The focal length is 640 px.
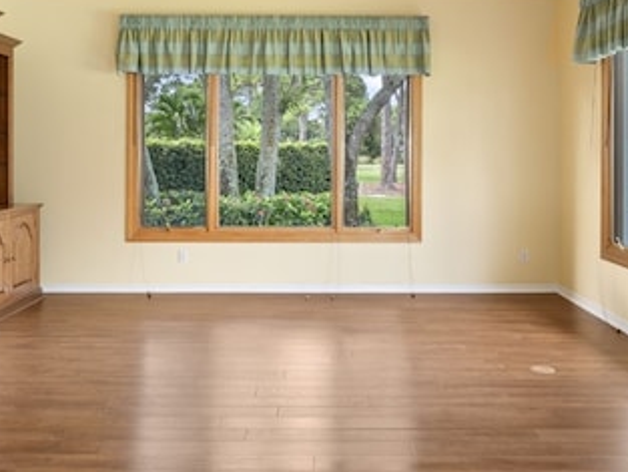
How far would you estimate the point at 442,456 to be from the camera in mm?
2760

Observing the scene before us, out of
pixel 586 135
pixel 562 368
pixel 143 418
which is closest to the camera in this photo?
pixel 143 418

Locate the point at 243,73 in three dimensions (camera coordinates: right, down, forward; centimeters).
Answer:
(-61, -142, 547)

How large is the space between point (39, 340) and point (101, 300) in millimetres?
1114

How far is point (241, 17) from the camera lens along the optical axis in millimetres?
5385

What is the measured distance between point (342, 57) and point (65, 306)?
308 centimetres

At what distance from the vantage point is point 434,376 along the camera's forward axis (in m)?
3.70

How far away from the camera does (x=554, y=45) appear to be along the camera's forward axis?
549 centimetres

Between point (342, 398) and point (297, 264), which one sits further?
point (297, 264)

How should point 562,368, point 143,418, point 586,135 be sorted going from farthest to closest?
1. point 586,135
2. point 562,368
3. point 143,418

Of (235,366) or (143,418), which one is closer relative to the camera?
(143,418)

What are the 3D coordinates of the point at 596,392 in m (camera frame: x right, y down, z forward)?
(1.48, 0.81, 3.46)

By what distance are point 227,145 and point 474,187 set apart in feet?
7.31

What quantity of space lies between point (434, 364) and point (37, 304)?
11.0ft

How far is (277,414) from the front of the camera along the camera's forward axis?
10.4 ft

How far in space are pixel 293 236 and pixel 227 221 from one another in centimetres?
61

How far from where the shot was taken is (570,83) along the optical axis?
17.4 feet

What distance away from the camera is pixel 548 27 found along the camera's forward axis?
5498mm

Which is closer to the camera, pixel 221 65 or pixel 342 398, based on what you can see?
pixel 342 398

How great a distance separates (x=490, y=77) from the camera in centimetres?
555

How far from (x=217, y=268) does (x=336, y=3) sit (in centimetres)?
256

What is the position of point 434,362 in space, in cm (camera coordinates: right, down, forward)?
(72, 74, 393)

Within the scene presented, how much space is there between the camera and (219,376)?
3.69 metres
